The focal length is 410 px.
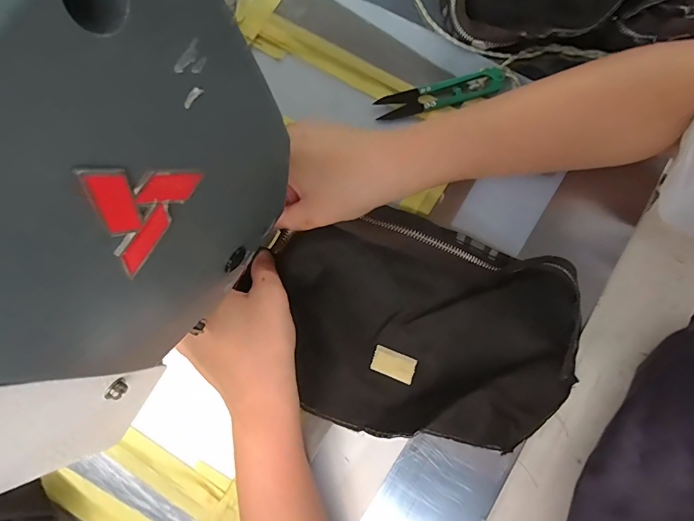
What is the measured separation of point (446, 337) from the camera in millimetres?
296

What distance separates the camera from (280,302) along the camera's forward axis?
27.1 centimetres

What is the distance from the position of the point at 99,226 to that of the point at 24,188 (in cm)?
2.0

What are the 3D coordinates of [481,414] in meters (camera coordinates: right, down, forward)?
(0.090, 0.102, 0.269)

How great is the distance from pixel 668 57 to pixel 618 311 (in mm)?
177

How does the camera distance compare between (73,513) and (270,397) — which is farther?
(73,513)

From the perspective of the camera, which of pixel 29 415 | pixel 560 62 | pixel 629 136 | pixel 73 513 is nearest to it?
pixel 29 415

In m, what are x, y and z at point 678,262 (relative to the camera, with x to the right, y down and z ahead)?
(0.263, 0.002, 0.316)

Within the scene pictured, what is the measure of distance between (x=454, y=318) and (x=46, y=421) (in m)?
0.24

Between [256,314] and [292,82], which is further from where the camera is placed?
[292,82]

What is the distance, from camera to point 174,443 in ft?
0.98

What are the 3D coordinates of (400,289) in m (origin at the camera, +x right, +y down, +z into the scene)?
(0.040, 0.022, 0.298)

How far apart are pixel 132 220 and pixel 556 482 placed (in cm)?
31.3

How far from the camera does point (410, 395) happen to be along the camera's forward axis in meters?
0.29

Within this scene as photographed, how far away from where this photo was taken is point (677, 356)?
0.24 metres

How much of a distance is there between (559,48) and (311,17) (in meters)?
0.21

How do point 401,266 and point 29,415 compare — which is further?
point 401,266

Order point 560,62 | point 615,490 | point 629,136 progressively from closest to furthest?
point 615,490
point 629,136
point 560,62

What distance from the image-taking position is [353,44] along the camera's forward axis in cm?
35.4

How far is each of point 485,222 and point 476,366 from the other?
11.1 cm

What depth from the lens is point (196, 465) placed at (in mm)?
296

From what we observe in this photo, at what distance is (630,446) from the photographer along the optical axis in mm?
236

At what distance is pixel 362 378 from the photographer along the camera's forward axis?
290mm
